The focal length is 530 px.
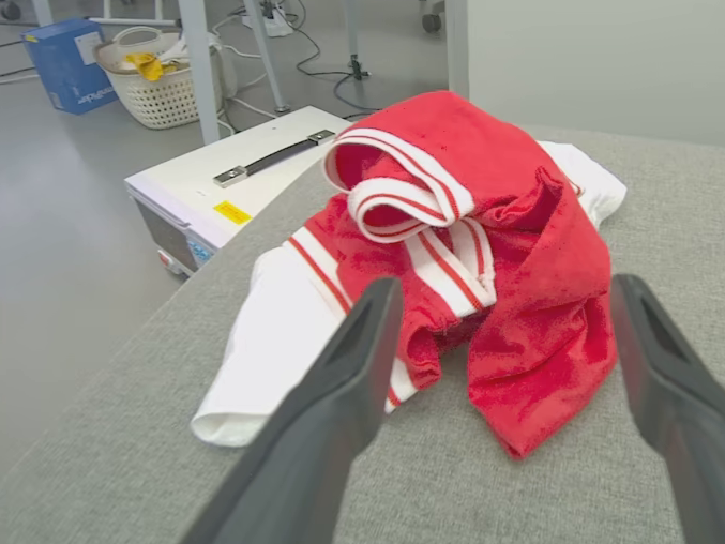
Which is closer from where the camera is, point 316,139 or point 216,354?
point 216,354

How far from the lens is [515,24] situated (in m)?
0.584

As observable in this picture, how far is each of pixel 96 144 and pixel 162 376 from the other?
1.125 meters

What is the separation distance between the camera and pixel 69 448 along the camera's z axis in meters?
0.244

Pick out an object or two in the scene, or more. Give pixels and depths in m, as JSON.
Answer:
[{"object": "small blue box", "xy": [64, 62], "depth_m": 1.264}, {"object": "white basket", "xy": [165, 89], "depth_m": 1.151}]

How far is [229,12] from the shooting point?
6.175 feet

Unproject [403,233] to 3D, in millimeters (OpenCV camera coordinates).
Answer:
(17, -16, 218)

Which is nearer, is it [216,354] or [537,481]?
[537,481]

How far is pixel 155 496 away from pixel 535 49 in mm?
583

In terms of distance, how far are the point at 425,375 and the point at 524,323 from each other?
0.141 ft

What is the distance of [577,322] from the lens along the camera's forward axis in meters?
0.204

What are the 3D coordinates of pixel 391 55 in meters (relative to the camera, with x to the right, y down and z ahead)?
(0.081, -0.615, 1.485)

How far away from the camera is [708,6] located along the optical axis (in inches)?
18.47

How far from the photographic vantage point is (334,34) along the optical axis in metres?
1.654

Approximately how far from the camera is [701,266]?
0.248m

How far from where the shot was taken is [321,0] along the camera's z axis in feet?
6.433

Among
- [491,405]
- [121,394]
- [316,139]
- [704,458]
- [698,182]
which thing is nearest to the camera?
[704,458]

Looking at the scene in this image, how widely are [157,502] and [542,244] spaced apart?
0.563ft
